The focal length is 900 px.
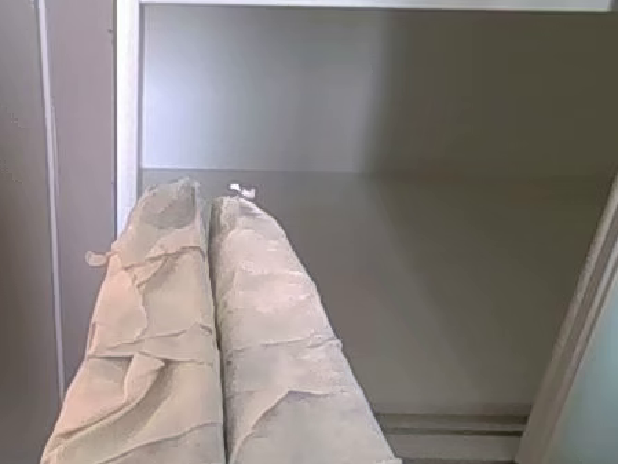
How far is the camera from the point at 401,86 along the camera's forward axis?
129.4 centimetres

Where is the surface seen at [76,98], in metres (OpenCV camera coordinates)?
(-0.162, -0.094, 0.611)

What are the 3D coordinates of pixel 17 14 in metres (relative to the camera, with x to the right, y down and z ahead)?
(-0.191, -0.144, 0.569)

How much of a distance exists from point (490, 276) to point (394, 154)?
0.249 m

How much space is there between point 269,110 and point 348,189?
16.0 centimetres

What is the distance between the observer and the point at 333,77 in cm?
127.2

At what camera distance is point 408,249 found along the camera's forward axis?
4.024 feet

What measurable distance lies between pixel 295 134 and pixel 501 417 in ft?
1.671

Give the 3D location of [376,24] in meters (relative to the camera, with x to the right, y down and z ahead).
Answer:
(0.081, -0.272, 1.229)

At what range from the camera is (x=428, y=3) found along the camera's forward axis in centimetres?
74.7

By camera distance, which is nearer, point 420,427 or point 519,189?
point 420,427

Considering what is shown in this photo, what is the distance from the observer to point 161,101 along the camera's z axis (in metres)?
1.250

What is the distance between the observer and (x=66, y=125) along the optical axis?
2.039 ft

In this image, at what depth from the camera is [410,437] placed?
3.115 ft

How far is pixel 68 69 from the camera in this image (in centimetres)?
59.8

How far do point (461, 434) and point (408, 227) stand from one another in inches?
14.22

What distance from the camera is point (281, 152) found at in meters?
1.333

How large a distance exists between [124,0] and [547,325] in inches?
28.12

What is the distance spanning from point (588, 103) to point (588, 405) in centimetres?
58.1
